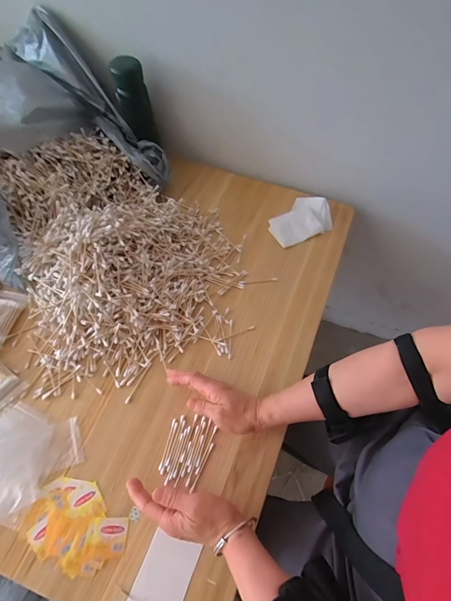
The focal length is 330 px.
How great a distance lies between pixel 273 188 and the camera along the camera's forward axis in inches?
26.36

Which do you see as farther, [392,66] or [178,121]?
[178,121]

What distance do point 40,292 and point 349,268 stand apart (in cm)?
63.2

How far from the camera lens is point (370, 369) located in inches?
13.72

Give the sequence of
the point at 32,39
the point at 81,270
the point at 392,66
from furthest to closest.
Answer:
1. the point at 32,39
2. the point at 81,270
3. the point at 392,66

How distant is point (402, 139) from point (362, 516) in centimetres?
49.4

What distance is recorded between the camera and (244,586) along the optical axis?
0.305m

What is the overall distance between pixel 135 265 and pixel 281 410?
0.324 metres

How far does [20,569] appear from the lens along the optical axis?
39.1cm

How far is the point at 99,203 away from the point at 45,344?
0.275 meters

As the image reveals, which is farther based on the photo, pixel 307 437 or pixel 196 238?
pixel 196 238

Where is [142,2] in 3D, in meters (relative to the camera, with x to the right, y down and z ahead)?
(-0.126, -0.462, 0.567)

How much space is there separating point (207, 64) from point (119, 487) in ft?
2.175

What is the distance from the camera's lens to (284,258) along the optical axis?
1.956 feet

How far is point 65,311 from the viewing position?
0.516 meters

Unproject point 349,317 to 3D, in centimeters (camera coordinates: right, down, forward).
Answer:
(36.0, 5.5, 92.2)

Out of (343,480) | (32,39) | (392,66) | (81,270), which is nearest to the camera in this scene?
(392,66)

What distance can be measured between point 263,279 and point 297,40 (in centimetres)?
32.6

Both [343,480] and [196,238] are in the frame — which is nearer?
[343,480]

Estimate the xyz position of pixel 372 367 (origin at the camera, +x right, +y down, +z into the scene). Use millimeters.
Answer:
(163, 76, 348)

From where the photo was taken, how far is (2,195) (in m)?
0.588

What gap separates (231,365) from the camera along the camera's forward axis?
0.511 m

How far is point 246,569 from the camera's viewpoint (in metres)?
0.311
